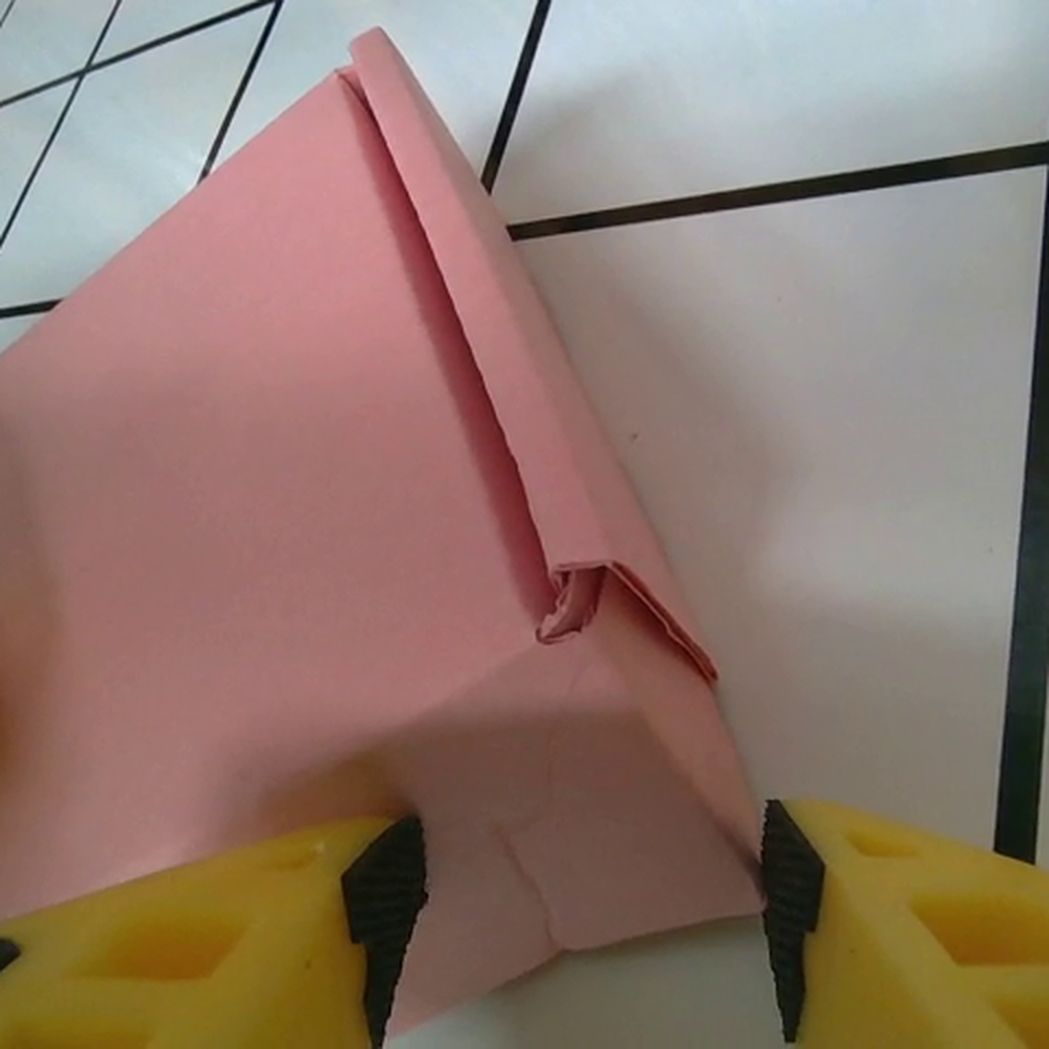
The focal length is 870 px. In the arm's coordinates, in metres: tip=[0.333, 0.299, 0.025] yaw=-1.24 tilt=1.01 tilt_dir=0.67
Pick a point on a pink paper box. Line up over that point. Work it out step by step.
Pink paper box: at (291, 536)
Going straight down, the gripper lands at: (580, 852)
Gap right in the image ≈ -0.023 m
Gap up in the image ≈ 0.033 m
Image right, in the arm's axes = (cos(yaw), sin(yaw)) = (cos(-1.24), sin(-1.24)) = (0.325, -0.946)
Image up, in the arm's axes = (-sin(yaw), cos(yaw)) = (0.946, 0.325)
Move = gap right · image right + gap up · image up = -0.023 · (0.325, -0.946) + 0.033 · (0.946, 0.325) = (0.024, 0.032) m
Target = tip + move = (0.333, 0.299) + (0.024, 0.032) = (0.357, 0.331) m
Distance to move = √(0.024² + 0.032²) = 0.040 m
Lined up already (within 0.02 m)? 0.040 ≥ 0.02, so no
